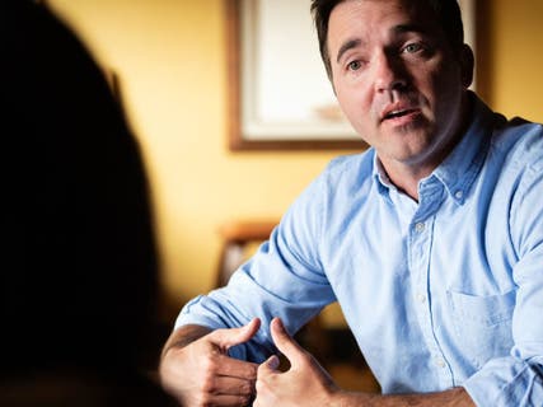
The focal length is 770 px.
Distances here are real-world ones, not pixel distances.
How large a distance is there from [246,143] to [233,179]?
0.19 meters

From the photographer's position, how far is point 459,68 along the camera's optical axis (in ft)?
4.54

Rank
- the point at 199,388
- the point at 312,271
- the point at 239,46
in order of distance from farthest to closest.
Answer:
the point at 239,46 → the point at 312,271 → the point at 199,388

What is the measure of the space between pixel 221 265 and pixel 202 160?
64 cm

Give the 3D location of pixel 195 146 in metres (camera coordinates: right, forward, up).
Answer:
(-0.36, 3.58, 0.26)

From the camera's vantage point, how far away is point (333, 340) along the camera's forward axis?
12.3ft

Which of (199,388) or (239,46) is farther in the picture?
(239,46)

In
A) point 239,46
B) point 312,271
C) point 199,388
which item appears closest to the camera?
point 199,388

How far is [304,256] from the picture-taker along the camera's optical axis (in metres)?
1.44

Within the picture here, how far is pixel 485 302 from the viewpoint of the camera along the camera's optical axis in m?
1.21

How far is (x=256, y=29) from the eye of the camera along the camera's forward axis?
11.5 feet

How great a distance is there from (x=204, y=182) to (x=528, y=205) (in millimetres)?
2576

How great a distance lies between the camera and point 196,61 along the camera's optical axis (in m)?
3.54

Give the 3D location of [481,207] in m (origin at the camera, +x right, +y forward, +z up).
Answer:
(0.33, 1.23, -0.01)

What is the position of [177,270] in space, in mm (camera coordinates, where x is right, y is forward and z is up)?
(-454, 3700, -322)

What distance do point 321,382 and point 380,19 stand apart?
620 millimetres

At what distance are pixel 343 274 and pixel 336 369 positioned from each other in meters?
2.25

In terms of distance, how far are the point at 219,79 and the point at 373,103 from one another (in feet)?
7.57

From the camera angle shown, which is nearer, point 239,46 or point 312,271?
point 312,271

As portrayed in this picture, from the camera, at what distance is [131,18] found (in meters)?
3.52

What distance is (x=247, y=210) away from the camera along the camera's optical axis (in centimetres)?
364

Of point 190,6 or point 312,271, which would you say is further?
point 190,6

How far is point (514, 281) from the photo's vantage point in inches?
46.5
